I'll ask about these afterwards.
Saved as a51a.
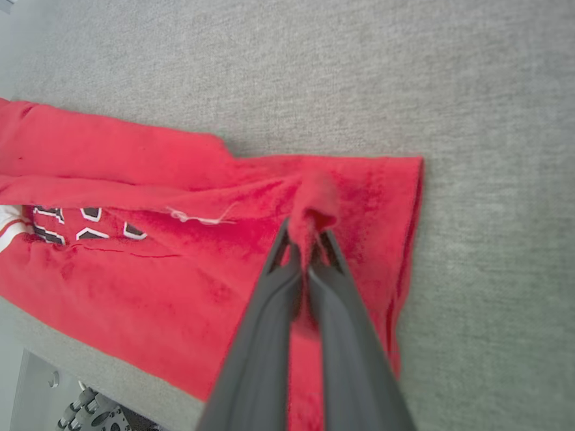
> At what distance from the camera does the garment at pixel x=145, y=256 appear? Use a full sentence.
From where the picture was taken, the garment at pixel x=145, y=256 is about 0.184 meters away.
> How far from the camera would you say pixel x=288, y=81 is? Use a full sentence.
From where the picture was taken, pixel x=288, y=81 is about 0.150 meters away.
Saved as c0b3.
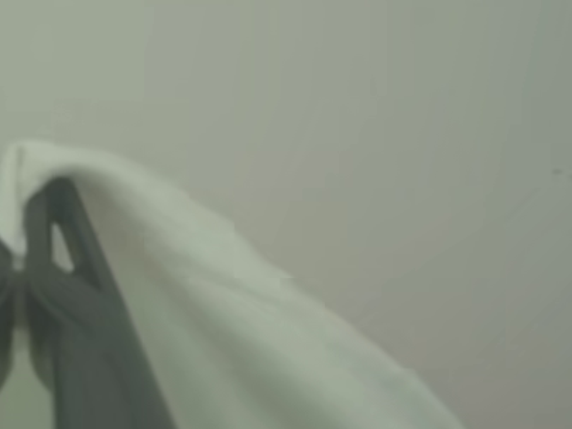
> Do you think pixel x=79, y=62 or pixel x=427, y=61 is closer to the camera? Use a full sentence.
For pixel x=79, y=62 versus pixel x=427, y=61, closer to the camera is pixel x=79, y=62.
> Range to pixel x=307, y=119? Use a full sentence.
The depth at pixel x=307, y=119 is 0.355 meters.
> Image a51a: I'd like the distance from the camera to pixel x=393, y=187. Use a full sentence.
The camera sees pixel x=393, y=187 at a depth of 0.120 meters.
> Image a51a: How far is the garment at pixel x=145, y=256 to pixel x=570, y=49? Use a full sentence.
The real-world distance between the garment at pixel x=145, y=256 and pixel x=570, y=49 is approximately 0.210 meters.
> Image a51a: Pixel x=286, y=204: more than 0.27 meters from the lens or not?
no
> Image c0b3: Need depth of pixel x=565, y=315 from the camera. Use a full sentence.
Pixel x=565, y=315 has a depth from the camera of 0.404 meters.
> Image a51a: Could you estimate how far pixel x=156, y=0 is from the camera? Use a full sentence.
The camera sees pixel x=156, y=0 at a depth of 0.221 meters.
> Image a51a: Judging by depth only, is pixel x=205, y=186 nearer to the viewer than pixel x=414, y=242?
no
